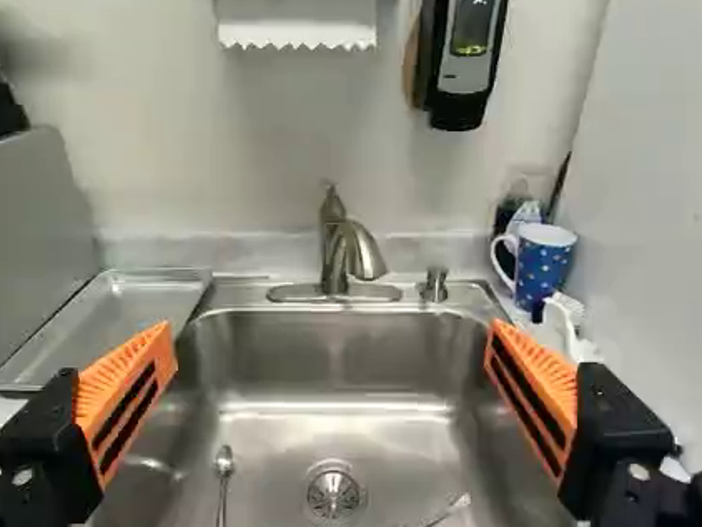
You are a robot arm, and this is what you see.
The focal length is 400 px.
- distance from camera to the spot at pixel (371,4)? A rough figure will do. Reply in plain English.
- Measured from the camera, the spot at pixel (371,4) is 48 centimetres away.
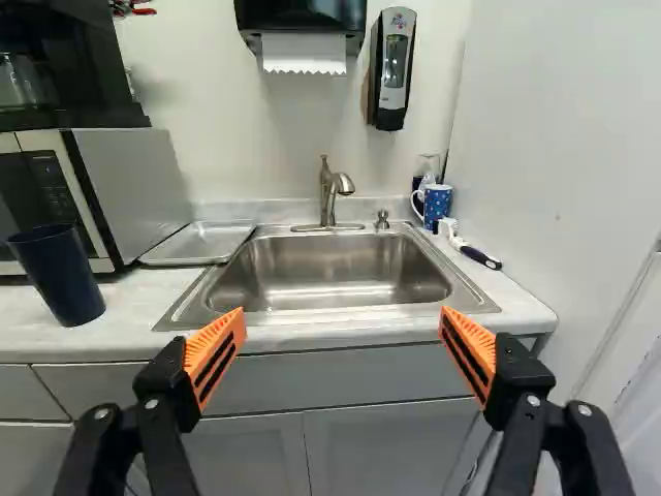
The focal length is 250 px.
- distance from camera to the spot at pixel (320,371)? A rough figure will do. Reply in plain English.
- Measured from the camera, the spot at pixel (320,371) is 45 centimetres away.
